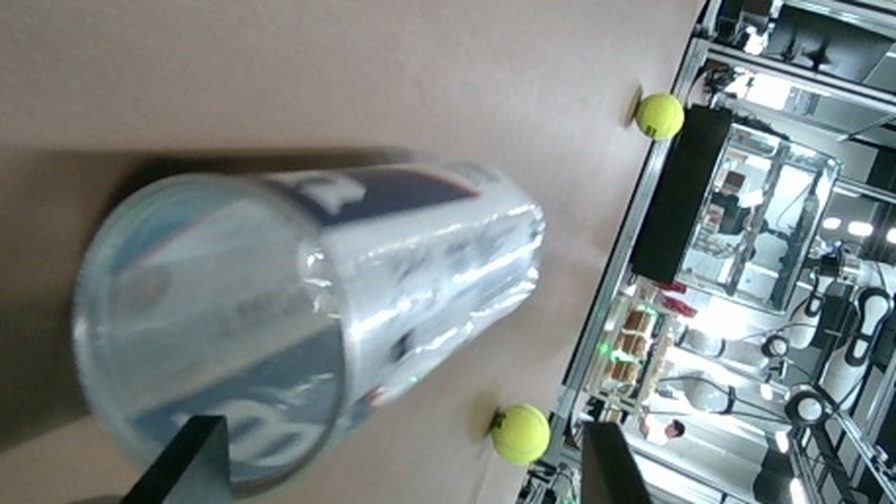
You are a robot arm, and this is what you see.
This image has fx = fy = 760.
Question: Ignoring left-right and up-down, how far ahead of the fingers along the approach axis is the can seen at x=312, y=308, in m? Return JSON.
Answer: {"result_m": 0.026}

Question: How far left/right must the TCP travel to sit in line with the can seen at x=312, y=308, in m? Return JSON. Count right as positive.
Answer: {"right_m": -0.024}

